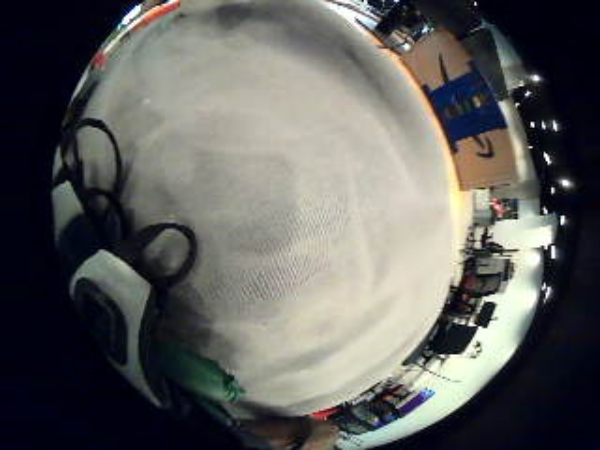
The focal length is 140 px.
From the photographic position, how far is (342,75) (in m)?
0.065
